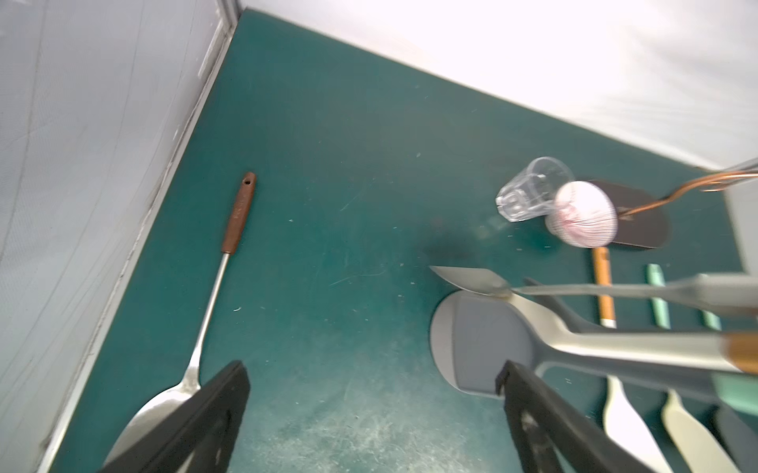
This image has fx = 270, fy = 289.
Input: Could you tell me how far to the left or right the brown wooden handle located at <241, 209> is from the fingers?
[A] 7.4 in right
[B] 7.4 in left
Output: [B]
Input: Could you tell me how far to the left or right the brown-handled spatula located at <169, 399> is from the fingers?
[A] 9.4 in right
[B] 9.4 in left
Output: [B]
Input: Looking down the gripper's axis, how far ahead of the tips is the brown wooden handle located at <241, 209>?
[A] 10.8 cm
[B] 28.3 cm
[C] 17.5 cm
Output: [B]
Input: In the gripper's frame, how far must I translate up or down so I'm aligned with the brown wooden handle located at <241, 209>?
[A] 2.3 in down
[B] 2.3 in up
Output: [A]
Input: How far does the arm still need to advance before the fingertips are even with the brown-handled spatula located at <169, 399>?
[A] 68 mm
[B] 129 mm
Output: [B]
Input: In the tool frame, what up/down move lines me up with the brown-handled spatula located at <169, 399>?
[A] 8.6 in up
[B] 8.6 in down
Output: [B]
